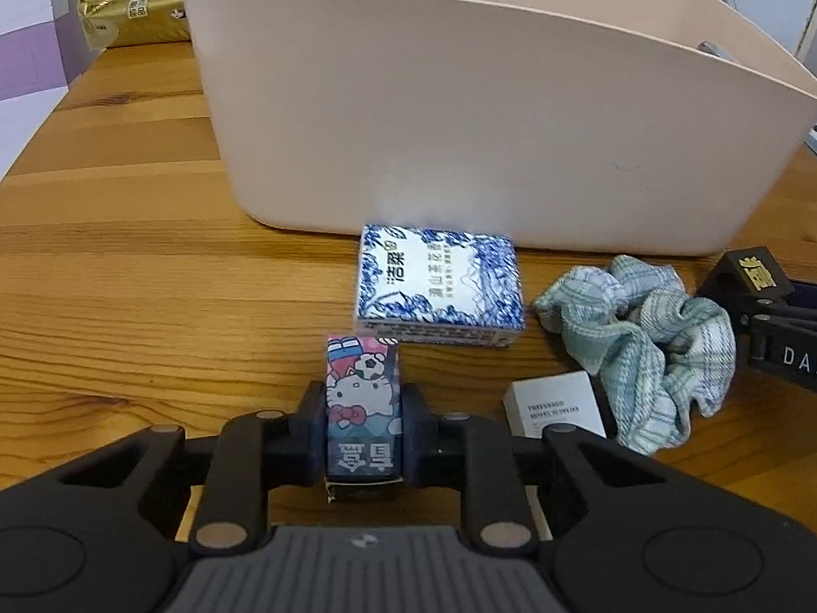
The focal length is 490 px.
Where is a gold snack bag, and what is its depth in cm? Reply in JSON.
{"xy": [130, 7], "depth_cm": 34.3}
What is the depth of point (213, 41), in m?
0.144
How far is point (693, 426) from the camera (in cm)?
16.4
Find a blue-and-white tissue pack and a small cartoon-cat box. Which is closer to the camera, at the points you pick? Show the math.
Blue-and-white tissue pack: pixel (439, 286), depth ≈ 17.8 cm
Small cartoon-cat box: pixel (362, 407), depth ≈ 13.3 cm
Comparison: 13.3 < 17.8
Answer: small cartoon-cat box
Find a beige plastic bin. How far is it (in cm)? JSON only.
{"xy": [429, 114], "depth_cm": 15.7}
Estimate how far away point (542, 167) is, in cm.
17.2
